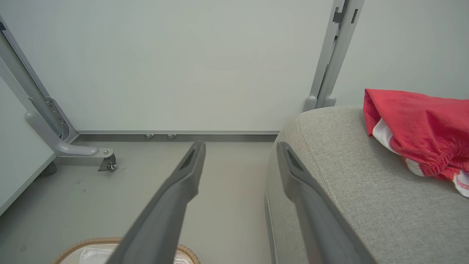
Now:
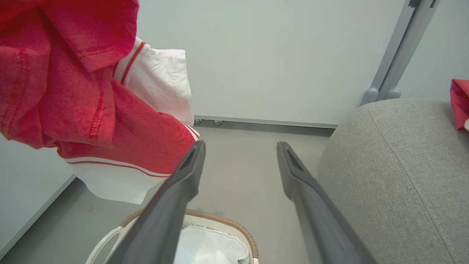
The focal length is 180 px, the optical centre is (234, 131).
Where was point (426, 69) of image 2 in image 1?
[354, 77]
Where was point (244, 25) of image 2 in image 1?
[186, 39]
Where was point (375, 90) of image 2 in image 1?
[313, 97]
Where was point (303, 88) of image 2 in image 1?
[250, 98]
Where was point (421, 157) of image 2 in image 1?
[337, 164]
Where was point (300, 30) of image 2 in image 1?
[240, 44]
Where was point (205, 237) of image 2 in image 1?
out of view
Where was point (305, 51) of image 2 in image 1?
[247, 64]
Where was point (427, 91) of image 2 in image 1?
[357, 96]
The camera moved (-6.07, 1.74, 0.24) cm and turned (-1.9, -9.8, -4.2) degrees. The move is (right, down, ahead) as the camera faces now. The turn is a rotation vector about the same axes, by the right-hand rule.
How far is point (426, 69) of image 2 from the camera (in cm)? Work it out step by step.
In image 1: (354, 77)
Lens distortion: too large to triangulate
Depth by eye ≈ 49.3 cm
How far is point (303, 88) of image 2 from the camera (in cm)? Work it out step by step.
In image 1: (250, 98)
Lens distortion: small
With the camera's turn undone = (250, 98) rotated by (1.9, 9.8, 4.2) degrees = (285, 93)
Disparity in x = 285 - 303 = -18 px
Pixels from centre = 285 - 234 = 51 px
Depth = (focal length · move right - pixels from centre · move ahead) / disparity = (180 · (-6.07) - 51 · 0.24) / (-18) = (-1092.6 - 12.24) / (-18) = -1104.84 / (-18) = 61.4 cm
